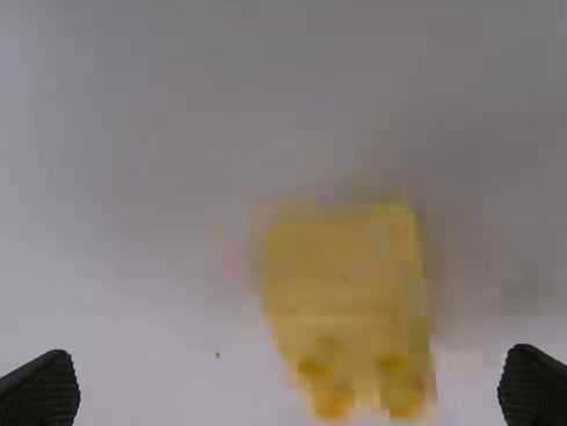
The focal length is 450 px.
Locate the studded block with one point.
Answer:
(346, 287)

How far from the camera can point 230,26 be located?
0.080 metres

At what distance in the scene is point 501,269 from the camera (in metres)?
0.103

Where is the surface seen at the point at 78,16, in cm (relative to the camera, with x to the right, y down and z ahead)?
(-3.8, -3.7, 8.4)

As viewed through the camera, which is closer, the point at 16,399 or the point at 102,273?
the point at 16,399

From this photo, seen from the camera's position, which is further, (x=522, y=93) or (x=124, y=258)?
(x=124, y=258)

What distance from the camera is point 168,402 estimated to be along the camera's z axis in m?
0.162

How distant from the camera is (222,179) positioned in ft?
0.330

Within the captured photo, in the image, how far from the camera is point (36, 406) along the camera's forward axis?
81 millimetres

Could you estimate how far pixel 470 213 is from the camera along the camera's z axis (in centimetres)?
9.5

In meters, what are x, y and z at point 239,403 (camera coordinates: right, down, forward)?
(-0.015, 0.065, 0.155)

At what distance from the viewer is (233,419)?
0.531ft

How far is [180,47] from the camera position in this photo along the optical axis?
3.31 inches

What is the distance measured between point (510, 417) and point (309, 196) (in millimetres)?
62

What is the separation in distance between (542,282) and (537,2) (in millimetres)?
62

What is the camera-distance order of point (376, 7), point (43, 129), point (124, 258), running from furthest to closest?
1. point (124, 258)
2. point (43, 129)
3. point (376, 7)
